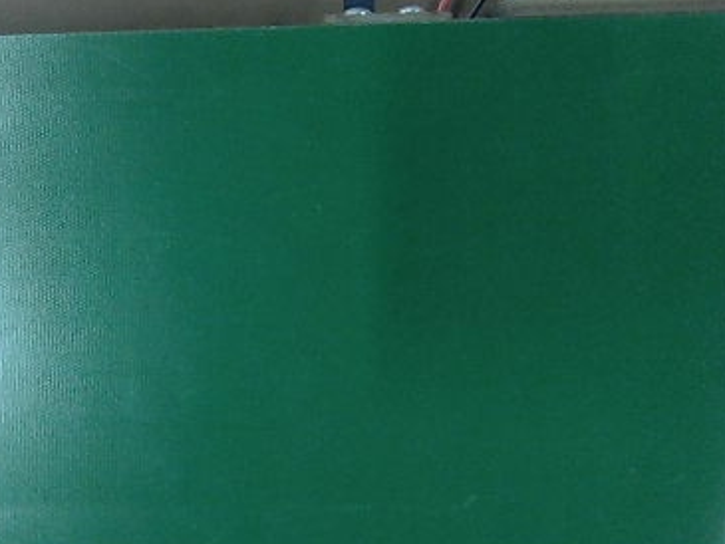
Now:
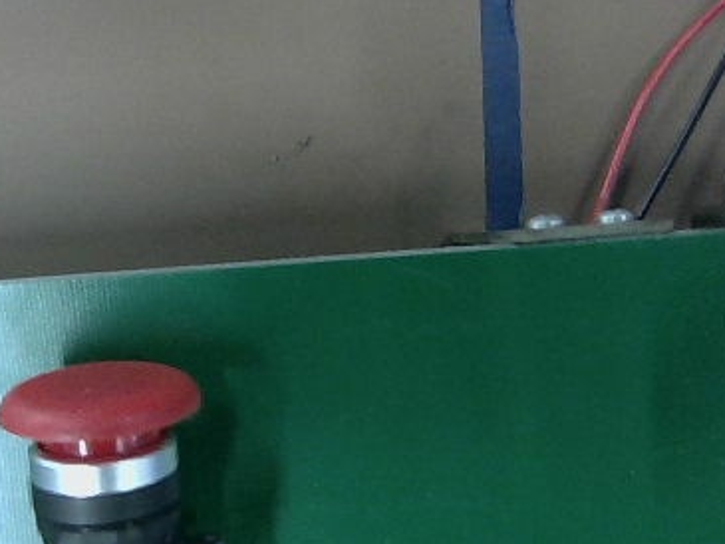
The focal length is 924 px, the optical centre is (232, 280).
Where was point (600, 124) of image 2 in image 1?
out of view
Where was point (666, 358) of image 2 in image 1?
[442, 118]
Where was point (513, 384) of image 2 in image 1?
[324, 134]
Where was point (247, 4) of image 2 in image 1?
out of view
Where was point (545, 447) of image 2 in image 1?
[346, 185]
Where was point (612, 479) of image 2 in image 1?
[395, 211]
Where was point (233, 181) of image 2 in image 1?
out of view
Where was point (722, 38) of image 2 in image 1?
out of view
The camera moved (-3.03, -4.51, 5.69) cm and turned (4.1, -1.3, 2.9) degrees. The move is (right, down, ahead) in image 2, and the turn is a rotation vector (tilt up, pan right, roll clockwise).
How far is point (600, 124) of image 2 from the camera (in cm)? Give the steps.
Same point in image 1: out of view, so can't triangulate
Depth by eye ~ 25.7 cm
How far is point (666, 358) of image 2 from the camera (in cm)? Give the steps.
Same point in image 1: (442, 118)
Lens distortion: small
With the camera's turn undone = (442, 118) rotated by (-4.1, 1.3, -2.9) degrees = (455, 174)
Parallax in x = 455 - 666 = -211 px
Pixels from centre = 455 - 232 = 223 px
Depth = (focal length * move right - pixels from centre * move ahead) / parallax = (924 * (-3.03) - 223 * 5.69) / (-211) = (-2799.72 - 1268.87) / (-211) = -4068.59 / (-211) = 19.3 cm
